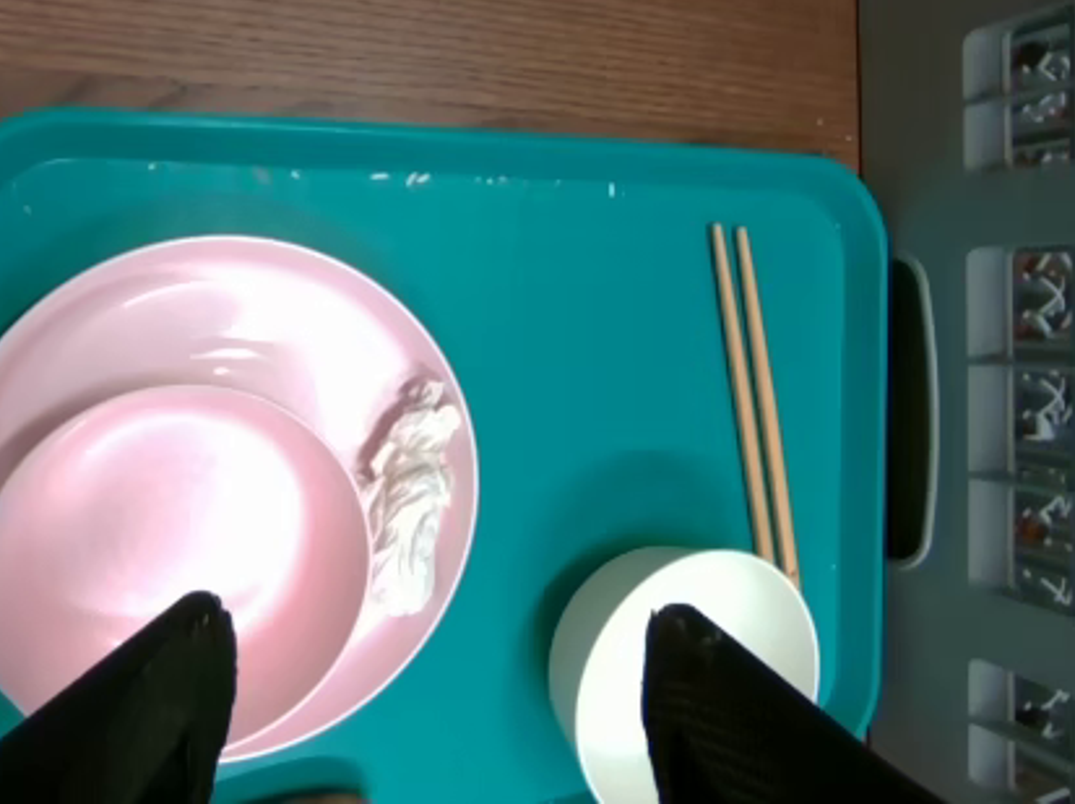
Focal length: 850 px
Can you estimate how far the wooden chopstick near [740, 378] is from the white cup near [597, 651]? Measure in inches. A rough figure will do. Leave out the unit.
6
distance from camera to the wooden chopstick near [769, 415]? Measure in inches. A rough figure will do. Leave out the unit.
16
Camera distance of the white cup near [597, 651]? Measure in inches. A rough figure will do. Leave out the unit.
13
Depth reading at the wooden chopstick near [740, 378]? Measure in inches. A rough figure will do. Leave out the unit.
15
